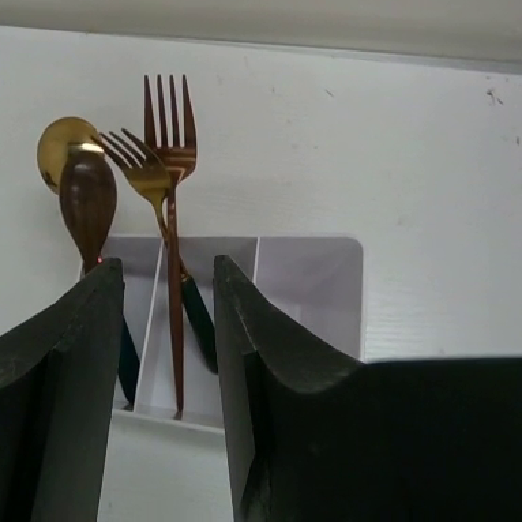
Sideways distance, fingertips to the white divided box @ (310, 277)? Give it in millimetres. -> 76mm to the right.
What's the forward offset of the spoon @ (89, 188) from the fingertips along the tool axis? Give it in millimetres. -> 110mm.
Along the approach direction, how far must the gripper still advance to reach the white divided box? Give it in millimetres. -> 82mm.
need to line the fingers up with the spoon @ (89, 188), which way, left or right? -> Left.
